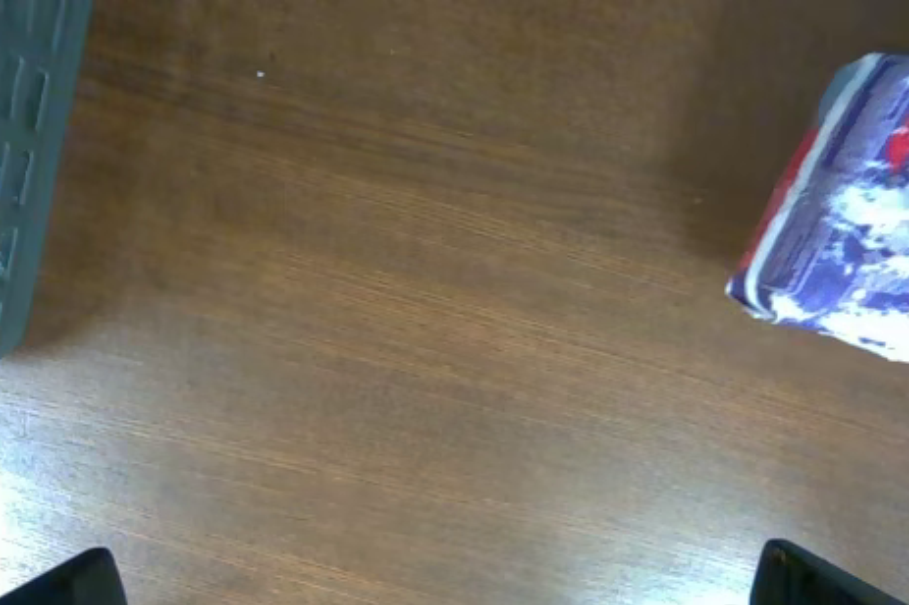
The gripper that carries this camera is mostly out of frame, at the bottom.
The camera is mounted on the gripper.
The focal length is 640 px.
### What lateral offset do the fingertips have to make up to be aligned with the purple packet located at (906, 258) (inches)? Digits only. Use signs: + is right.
+7.6

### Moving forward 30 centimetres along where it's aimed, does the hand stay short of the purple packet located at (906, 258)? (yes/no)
no

